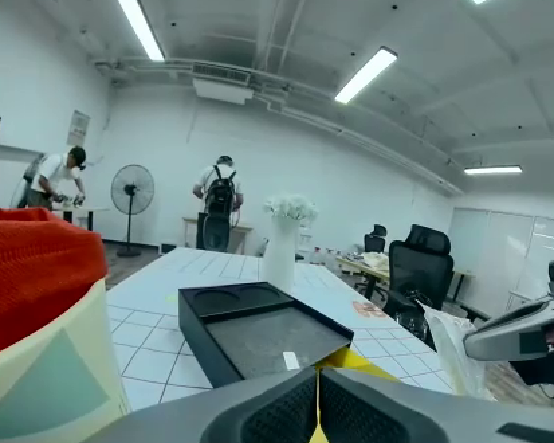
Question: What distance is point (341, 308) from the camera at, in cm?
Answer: The depth is 56cm.

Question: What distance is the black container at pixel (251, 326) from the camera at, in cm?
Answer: The depth is 29cm.

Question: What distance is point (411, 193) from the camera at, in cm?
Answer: The depth is 419cm.

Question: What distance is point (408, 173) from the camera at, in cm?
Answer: The depth is 419cm.

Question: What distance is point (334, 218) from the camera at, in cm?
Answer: The depth is 396cm.

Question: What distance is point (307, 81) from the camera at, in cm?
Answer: The depth is 337cm.

